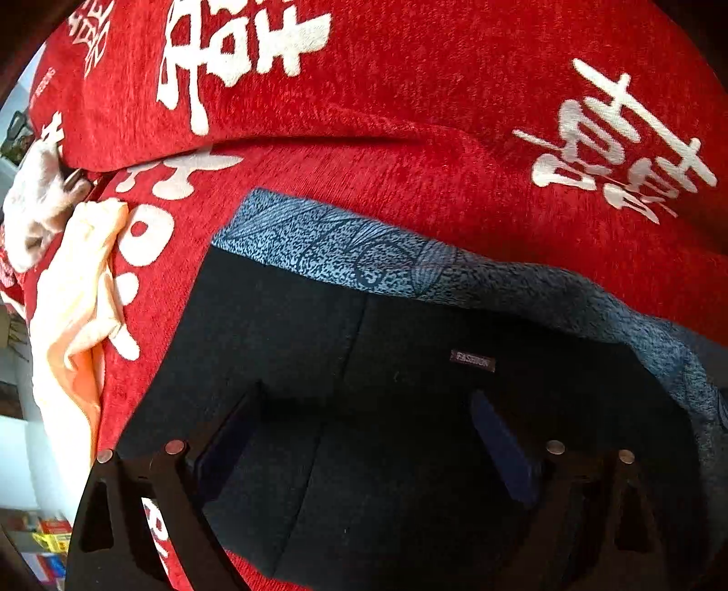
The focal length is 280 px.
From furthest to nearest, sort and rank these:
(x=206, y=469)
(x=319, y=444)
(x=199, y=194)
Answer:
1. (x=199, y=194)
2. (x=319, y=444)
3. (x=206, y=469)

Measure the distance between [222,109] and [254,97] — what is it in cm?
3.3

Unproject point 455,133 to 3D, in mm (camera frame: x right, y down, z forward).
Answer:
(68, -137, 179)

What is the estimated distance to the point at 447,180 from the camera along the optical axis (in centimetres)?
18.6

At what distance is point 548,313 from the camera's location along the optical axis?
114 millimetres

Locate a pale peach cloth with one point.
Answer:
(78, 296)

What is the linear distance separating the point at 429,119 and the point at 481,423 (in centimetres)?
20.5

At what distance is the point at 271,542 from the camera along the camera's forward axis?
88 millimetres

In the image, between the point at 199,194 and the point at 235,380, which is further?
the point at 199,194

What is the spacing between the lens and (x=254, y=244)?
0.465ft

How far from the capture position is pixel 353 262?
13.0 centimetres

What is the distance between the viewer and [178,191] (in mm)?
233

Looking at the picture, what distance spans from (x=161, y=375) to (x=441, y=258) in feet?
0.529

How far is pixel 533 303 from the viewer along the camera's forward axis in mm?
115

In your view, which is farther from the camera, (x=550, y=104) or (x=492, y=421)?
(x=550, y=104)

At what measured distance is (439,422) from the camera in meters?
0.109

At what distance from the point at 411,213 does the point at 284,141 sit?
155 millimetres

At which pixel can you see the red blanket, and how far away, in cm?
(410, 137), 18.9 cm

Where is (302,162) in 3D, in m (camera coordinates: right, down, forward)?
(-0.055, -0.127, 0.213)
